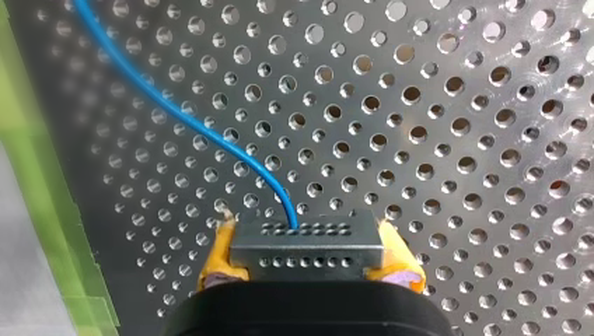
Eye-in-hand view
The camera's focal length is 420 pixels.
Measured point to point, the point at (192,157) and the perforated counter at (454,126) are 14.6 centimetres apart.
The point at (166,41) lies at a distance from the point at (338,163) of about 11.5 centimetres.
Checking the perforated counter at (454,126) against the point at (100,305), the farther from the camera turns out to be the point at (100,305).
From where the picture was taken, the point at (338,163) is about 22.9 centimetres away.
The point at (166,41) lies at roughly 23.1 centimetres from the camera.
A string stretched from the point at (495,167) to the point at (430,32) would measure 7.3 centimetres.
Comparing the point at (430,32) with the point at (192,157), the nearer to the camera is the point at (430,32).
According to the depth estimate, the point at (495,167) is 21.1 centimetres from the camera.
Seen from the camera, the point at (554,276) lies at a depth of 22.3 centimetres.
